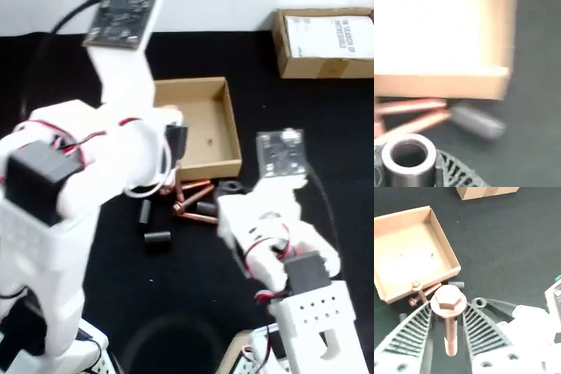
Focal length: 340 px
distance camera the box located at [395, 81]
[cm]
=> ~23.6 cm
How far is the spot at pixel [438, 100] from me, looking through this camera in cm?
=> ~25.6 cm
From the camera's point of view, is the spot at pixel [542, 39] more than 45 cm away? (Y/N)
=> N
